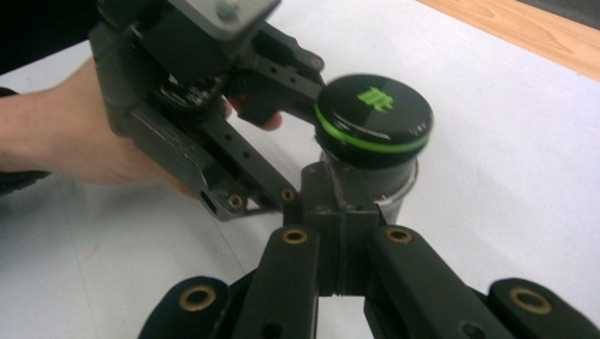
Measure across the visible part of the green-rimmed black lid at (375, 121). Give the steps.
True size ≈ 3.8 cm
Edges: (319, 121), (432, 121)
Size in the image = 432 - 319 = 113 px
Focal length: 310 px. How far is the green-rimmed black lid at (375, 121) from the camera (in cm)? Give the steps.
Depth = focal length × true size / size in the image = 310 × 3.8 / 113 = 10.4 cm
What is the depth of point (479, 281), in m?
0.172
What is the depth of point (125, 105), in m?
0.105
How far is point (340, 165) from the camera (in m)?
0.094
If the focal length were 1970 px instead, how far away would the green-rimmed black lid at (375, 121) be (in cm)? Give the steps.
Depth = focal length × true size / size in the image = 1970 × 3.8 / 113 = 66.2 cm
